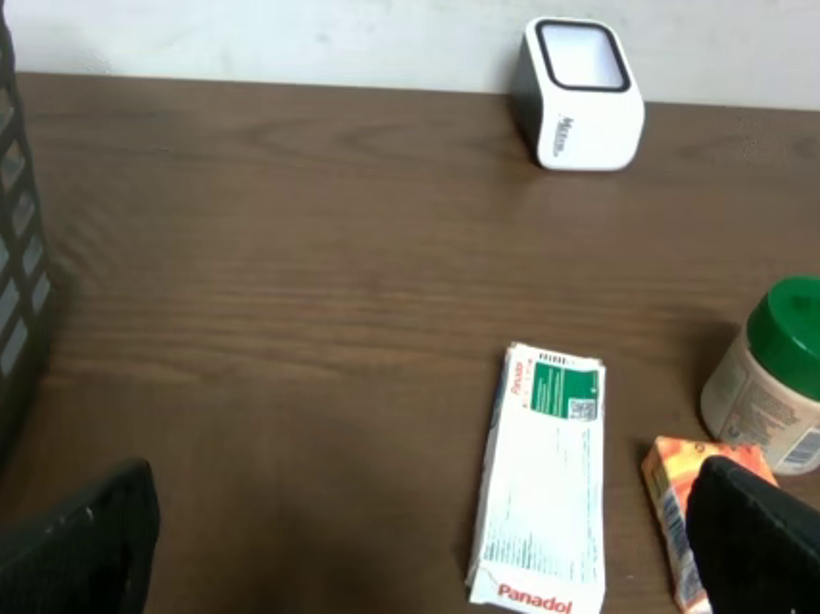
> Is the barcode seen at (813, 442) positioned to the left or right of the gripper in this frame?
right
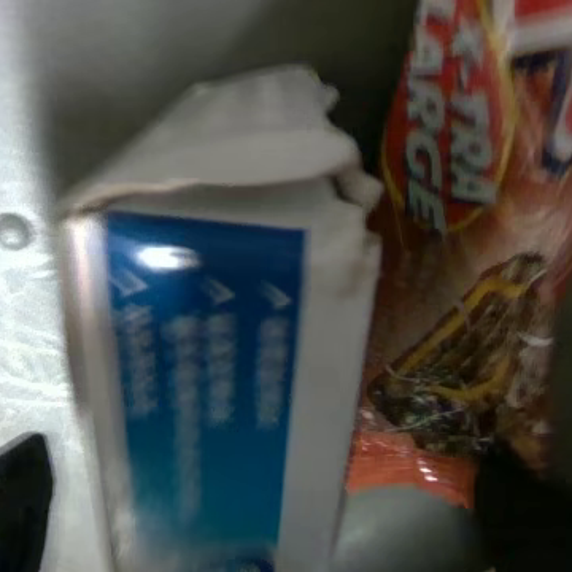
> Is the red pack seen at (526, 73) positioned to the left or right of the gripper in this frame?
right
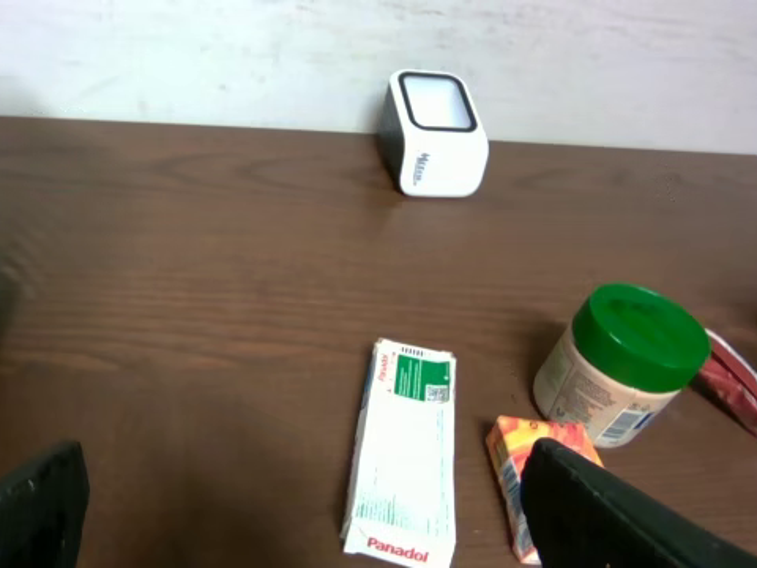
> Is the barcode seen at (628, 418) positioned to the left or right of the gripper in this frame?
right
